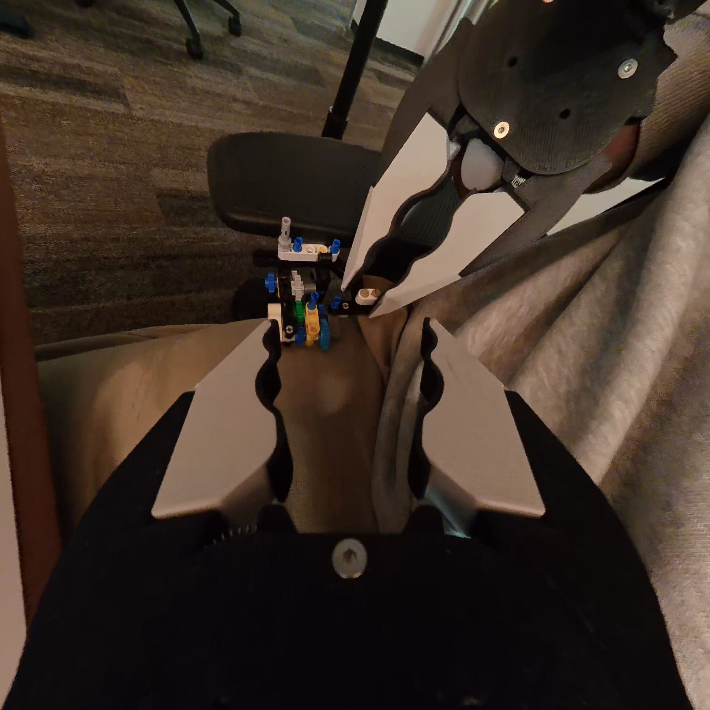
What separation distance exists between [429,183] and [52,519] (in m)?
0.214

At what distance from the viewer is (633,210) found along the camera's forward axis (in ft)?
0.543

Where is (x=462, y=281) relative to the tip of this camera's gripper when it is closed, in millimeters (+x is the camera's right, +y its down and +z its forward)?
(74, -36, 53)

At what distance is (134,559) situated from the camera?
5.3 centimetres

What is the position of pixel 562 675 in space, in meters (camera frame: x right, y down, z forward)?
(0.027, 0.042, 0.039)

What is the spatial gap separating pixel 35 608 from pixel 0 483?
0.039 metres

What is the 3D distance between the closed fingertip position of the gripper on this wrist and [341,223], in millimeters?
78

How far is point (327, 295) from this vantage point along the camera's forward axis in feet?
0.681

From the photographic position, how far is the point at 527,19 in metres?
0.116

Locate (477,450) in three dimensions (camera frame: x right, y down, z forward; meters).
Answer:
(0.030, 0.023, 0.073)

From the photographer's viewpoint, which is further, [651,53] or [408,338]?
[408,338]

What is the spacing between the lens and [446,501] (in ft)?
0.227

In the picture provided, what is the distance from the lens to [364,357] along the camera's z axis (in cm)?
20.5

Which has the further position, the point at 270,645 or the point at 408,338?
the point at 408,338

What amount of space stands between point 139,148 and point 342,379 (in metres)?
1.287

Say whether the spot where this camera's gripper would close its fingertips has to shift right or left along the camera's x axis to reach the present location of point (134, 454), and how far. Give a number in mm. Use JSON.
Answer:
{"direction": "left", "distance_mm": 54}

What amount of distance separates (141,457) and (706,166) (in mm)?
217

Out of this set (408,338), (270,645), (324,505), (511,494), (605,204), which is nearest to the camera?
(270,645)

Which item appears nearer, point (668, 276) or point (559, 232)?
point (668, 276)

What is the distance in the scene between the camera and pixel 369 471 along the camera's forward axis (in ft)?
0.541

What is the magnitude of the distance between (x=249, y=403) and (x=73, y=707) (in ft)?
0.190

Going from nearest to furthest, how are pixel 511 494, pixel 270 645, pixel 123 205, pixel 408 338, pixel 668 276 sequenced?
pixel 270 645 < pixel 511 494 < pixel 668 276 < pixel 408 338 < pixel 123 205

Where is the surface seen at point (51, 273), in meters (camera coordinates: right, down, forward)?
(-0.757, -0.203, 0.744)

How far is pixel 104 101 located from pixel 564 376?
1.558m

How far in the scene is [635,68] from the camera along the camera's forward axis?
0.363 ft

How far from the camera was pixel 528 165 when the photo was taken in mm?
132

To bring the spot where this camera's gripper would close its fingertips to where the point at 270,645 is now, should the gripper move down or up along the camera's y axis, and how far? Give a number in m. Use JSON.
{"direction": "down", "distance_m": 0.054}
